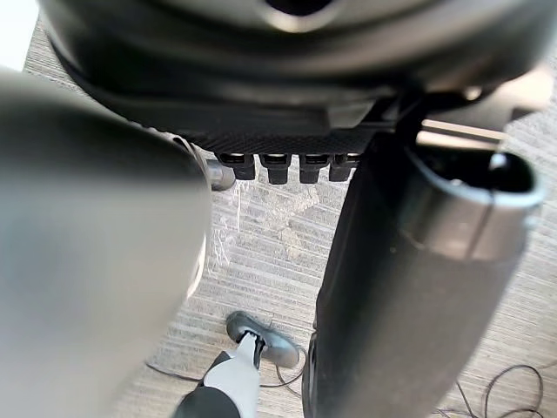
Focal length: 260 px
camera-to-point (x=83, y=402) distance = 3.9 in
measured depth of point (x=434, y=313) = 1.7 in
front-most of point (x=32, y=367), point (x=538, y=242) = point (x=32, y=367)
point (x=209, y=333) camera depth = 24.0 in
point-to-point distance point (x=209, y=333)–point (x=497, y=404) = 33.0 in
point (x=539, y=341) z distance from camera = 28.5 in
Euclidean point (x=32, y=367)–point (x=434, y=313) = 4.2 in
